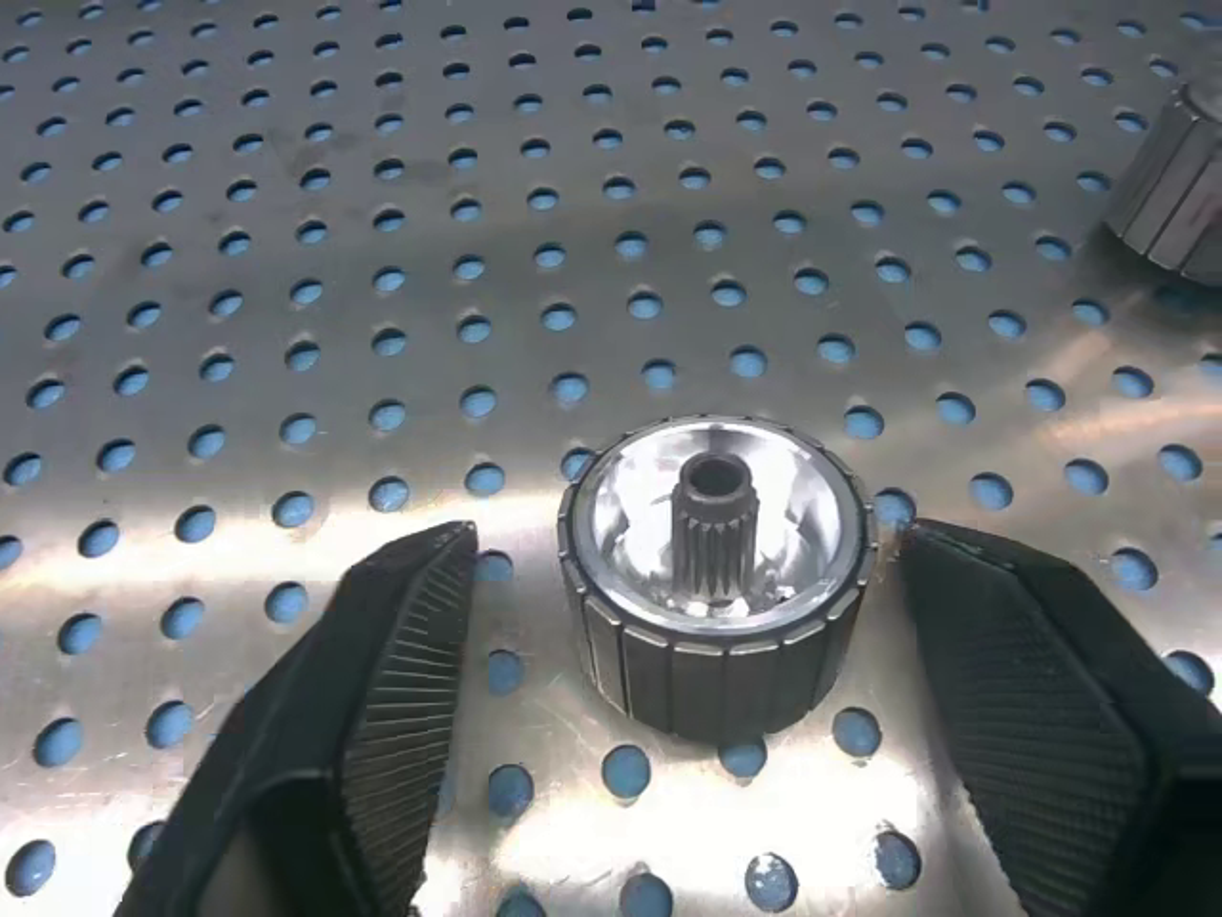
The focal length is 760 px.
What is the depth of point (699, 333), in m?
0.137
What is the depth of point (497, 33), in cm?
19.4
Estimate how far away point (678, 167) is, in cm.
16.2
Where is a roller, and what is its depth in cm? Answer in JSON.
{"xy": [718, 574], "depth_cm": 8.8}
